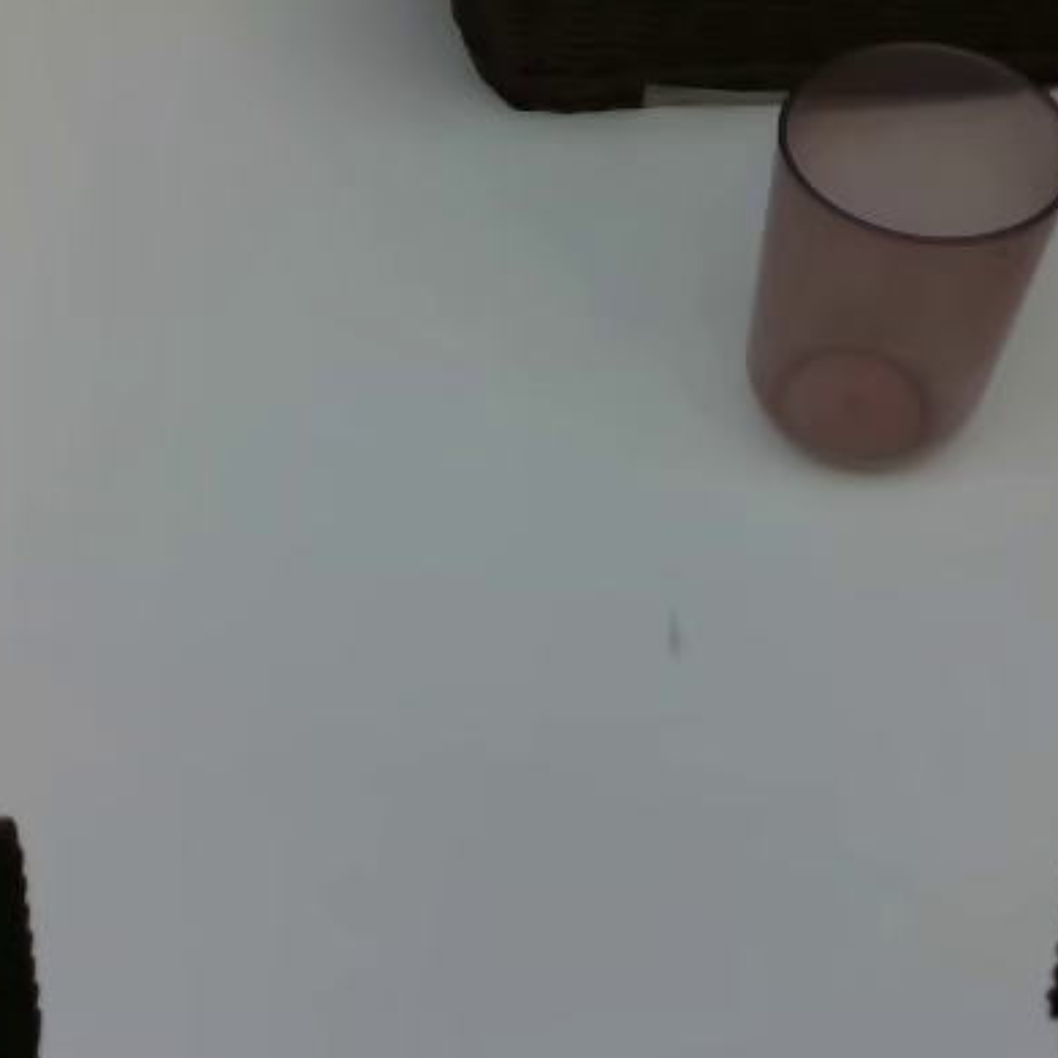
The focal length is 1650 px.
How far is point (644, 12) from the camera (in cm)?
50.2
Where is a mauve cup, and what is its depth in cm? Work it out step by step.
Location: (929, 161)
Endpoints: (798, 442), (969, 52)
Apparent size = √((969 - 798)² + (442 - 52)²) = 426 px
Physical size ≈ 10.9 cm
Depth = focal length × physical size / apparent size = 1650 × 10.9 / 426 = 42.2 cm
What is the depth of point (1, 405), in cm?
47.2
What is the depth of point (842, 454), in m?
0.44
